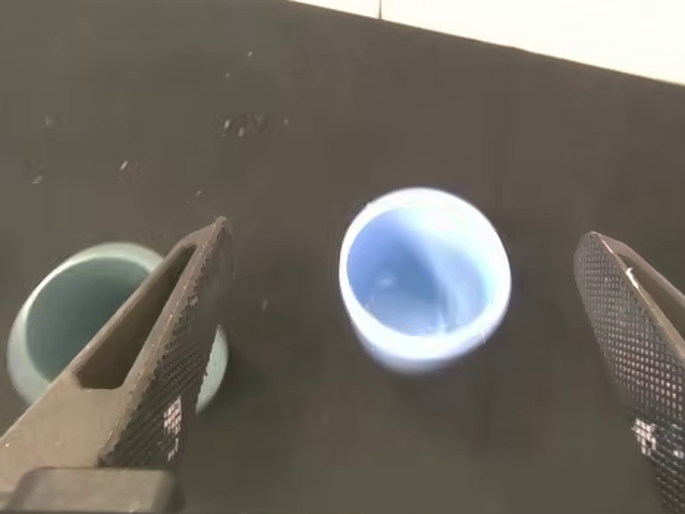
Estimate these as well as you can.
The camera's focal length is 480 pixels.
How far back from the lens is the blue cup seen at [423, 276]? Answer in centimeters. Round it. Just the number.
30

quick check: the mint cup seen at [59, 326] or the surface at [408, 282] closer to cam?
mint cup seen at [59, 326]

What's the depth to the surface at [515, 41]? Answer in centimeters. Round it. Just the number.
42

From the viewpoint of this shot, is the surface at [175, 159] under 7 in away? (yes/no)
no

